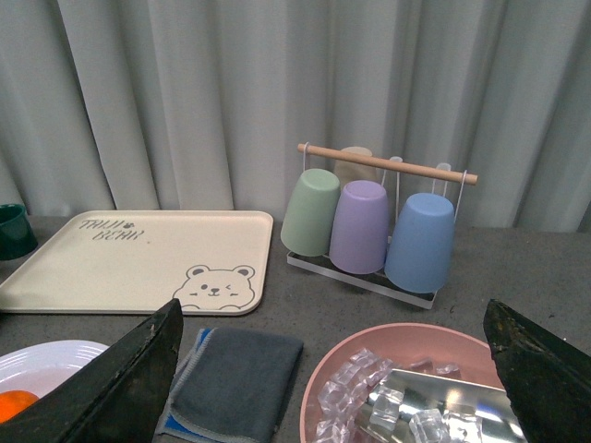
required gripper move to reach the orange at (14, 404): Left by 26.7 cm; down by 24.1 cm; forward by 13.1 cm
sideways move to the pink ice bowl at (406, 389): Right by 8.6 cm
axial distance tip to the pink ice bowl at (406, 389): 12.5 cm
